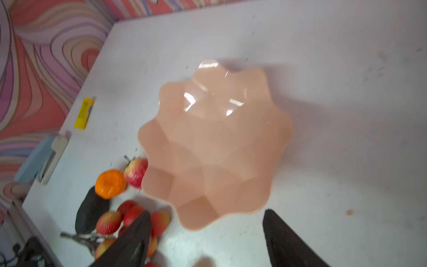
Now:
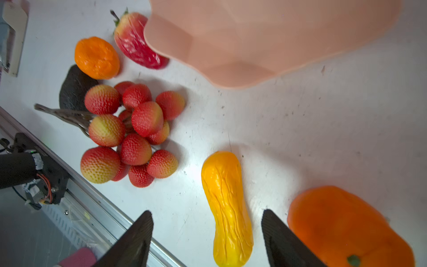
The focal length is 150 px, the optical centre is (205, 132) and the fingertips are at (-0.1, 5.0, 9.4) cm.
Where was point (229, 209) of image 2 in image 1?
out of view
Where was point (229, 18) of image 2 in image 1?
[199, 160]
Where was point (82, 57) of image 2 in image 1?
[100, 186]
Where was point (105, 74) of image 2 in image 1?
[114, 194]
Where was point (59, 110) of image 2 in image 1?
[76, 236]
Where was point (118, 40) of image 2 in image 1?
[126, 174]
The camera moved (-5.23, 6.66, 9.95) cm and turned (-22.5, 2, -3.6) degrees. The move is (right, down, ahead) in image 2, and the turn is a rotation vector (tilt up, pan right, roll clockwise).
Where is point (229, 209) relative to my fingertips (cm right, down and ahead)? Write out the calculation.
In image 1: out of view, so can't triangulate
Depth ≈ 15.6 cm
Right of the camera ≈ 2.6 cm
Down from the camera ≈ 7.4 cm
Offset = (right, down, depth) - fingertips = (2.6, 7.4, 15.6) - (-0.1, 5.0, 9.4) = (2.7, 2.4, 6.2) cm
If I closed now, would that point be between the fingertips? no
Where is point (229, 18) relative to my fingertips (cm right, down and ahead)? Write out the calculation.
In image 1: (199, 160)
Lens distortion: small, but non-square pixels can throw off triangulation
Depth ≈ 18.2 cm
Right of the camera ≈ 3.0 cm
Down from the camera ≈ -13.0 cm
Offset = (right, down, depth) - fingertips = (3.0, -13.0, 18.2) - (-0.1, 5.0, 9.4) = (3.1, -18.0, 8.8) cm
If I closed now, would that point be between the fingertips? no
